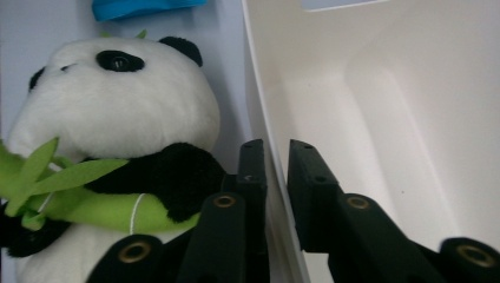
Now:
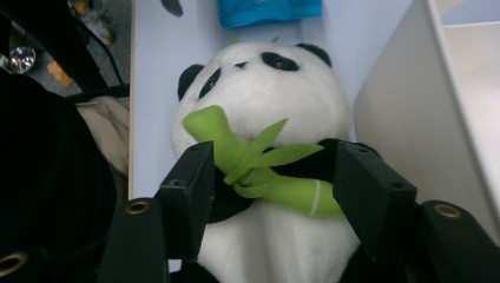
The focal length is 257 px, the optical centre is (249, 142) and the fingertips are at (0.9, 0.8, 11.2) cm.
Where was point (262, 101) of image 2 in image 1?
[79, 111]
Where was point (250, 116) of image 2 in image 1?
[67, 128]
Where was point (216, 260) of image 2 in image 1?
out of view
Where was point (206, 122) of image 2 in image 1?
out of view
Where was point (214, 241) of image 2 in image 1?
[31, 275]
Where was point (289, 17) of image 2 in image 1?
[171, 5]
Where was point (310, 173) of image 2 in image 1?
[138, 187]
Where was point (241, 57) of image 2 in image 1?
[69, 58]
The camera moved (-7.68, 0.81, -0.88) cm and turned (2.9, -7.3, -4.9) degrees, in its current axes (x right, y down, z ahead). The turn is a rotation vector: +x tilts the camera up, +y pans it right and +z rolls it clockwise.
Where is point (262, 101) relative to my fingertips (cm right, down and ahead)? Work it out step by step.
In image 1: (79, 111)
Lens distortion: small
Corrected for the turn = (79, 111) rotated by (-2.9, 7.3, 4.9) degrees = (126, 114)
Parallax in x = 126 - 262 = -136 px
Pixels from centre = 126 - 249 = -123 px
Depth = (focal length × move right - pixels from centre × move ahead) / parallax = (257 × (-7.68) - (-123) × (-0.88)) / (-136) = (-1973.76 - 108.24) / (-136) = -2082 / (-136) = 15.3 cm
Right of the camera = (x - centre x) × depth / focal length = (262 - 249) × 15.3 / 257 = 0.8 cm
Down from the camera = (y - centre y) × depth / focal length = (101 - 142) × 15.3 / 257 = -2.4 cm
Offset = (right, down, depth) - fingertips = (0.8, -2.4, 15.3) - (0.9, 0.8, 11.2) = (-0.1, -3.2, 4.1) cm
Between the fingers? no
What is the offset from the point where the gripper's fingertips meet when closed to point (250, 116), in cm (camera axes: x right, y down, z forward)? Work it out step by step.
In image 1: (67, 128)
Lens distortion: small
Corrected for the turn = (67, 128) rotated by (-2.9, 7.3, 4.9) degrees = (114, 129)
Parallax in x = 114 - 250 = -136 px
Pixels from centre = 114 - 249 = -135 px
Depth = (focal length × move right - pixels from centre × move ahead) / parallax = (257 × (-7.68) - (-135) × (-0.88)) / (-136) = (-1973.76 - 118.8) / (-136) = -2092.56 / (-136) = 15.4 cm
Right of the camera = (x - centre x) × depth / focal length = (250 - 249) × 15.4 / 257 = 0.1 cm
Down from the camera = (y - centre y) × depth / focal length = (116 - 142) × 15.4 / 257 = -1.6 cm
Offset = (right, down, depth) - fingertips = (0.1, -1.6, 15.4) - (0.9, 0.8, 11.2) = (-0.8, -2.4, 4.2) cm
Between the fingers? no
